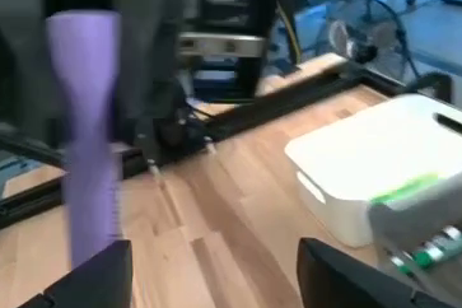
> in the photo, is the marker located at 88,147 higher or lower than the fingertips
higher
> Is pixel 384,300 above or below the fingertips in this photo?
below
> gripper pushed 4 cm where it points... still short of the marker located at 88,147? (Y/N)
N
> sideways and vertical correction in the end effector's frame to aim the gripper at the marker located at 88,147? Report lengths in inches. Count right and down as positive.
[-1.5, -0.9]
